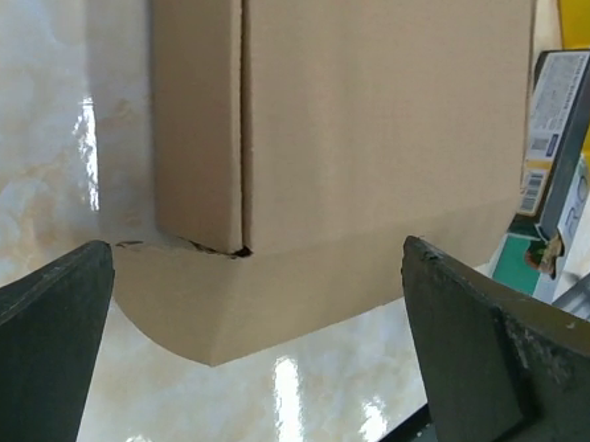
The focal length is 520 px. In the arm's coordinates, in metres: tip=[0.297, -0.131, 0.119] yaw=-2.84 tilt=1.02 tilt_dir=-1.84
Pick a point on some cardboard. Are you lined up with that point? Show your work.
Cardboard: at (343, 12)
Going straight down, the gripper lands at: (102, 217)
Gap right in the picture ≈ 0.080 m
Gap up in the picture ≈ 0.087 m
Picture right, in the arm's axes = (cos(yaw), sin(yaw)) = (cos(-2.84), sin(-2.84)) = (-0.955, -0.297)
Picture up, in the arm's axes = (-sin(yaw), cos(yaw)) = (0.297, -0.955)
Move = gap right * picture right + gap up * picture up = 0.080 * (-0.955, -0.297) + 0.087 * (0.297, -0.955) = (-0.051, -0.107) m
New position = tip + move = (0.297, -0.131) + (-0.051, -0.107) = (0.246, -0.238) m
Distance to move = sqrt((-0.051)^2 + (-0.107)^2) = 0.119 m
Lined up (within 0.02 m)? 0.119 >= 0.02, so no
